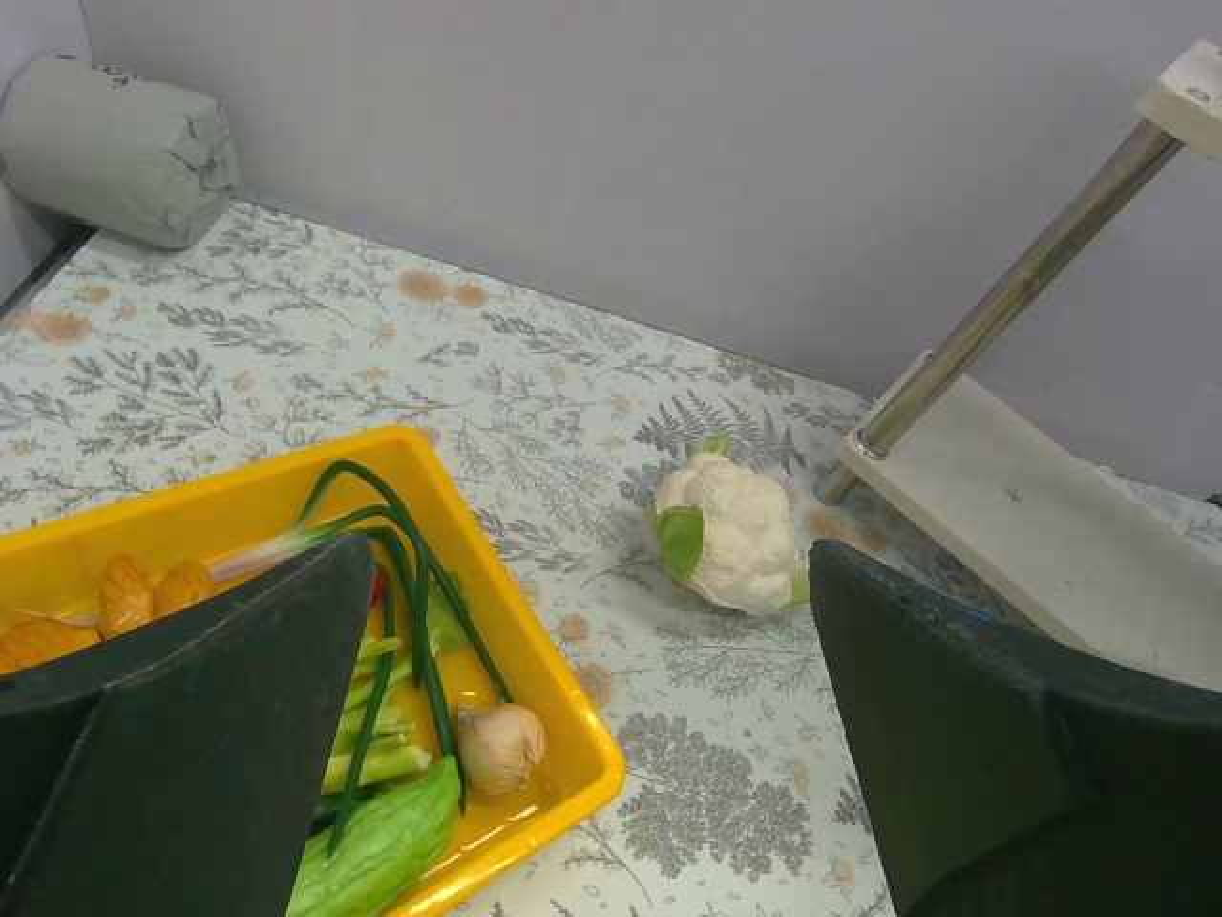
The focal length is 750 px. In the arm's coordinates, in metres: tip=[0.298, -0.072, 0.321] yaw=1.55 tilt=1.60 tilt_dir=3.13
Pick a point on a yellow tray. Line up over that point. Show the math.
Yellow tray: pixel (214, 516)
Spot straight below the gripper: (402, 863)
Error right in the picture: about -0.128 m
Error up in the picture: about 0.156 m
Picture right, in the arm's axes = (cos(yaw), sin(yaw)) = (cos(1.55), sin(1.55)) = (0.021, 1.000)
Picture up, in the arm's axes = (-sin(yaw), cos(yaw)) = (-1.000, 0.021)
Move = error right * picture right + error up * picture up = -0.128 * (0.021, 1.000) + 0.156 * (-1.000, 0.021) = (-0.159, -0.125) m
Goal = tip + move = (0.298, -0.072) + (-0.159, -0.125) = (0.139, -0.197) m
Distance to move = sqrt((-0.159)^2 + (-0.125)^2) = 0.202 m
Lined up before moving (within 0.02 m)? 0.202 >= 0.02, so no
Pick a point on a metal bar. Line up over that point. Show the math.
Metal bar: pixel (1148, 148)
Spot straight below the gripper: (402, 863)
Error right in the picture: about 0.284 m
Error up in the picture: about 0.291 m
Picture right, in the arm's axes = (cos(yaw), sin(yaw)) = (cos(1.55), sin(1.55)) = (0.021, 1.000)
Picture up, in the arm's axes = (-sin(yaw), cos(yaw)) = (-1.000, 0.021)
Move = error right * picture right + error up * picture up = 0.284 * (0.021, 1.000) + 0.291 * (-1.000, 0.021) = (-0.285, 0.290) m
Goal = tip + move = (0.298, -0.072) + (-0.285, 0.290) = (0.013, 0.218) m
Distance to move = sqrt((-0.285)^2 + 0.290^2) = 0.407 m
Lined up before moving (within 0.02 m)? 0.407 >= 0.02, so no
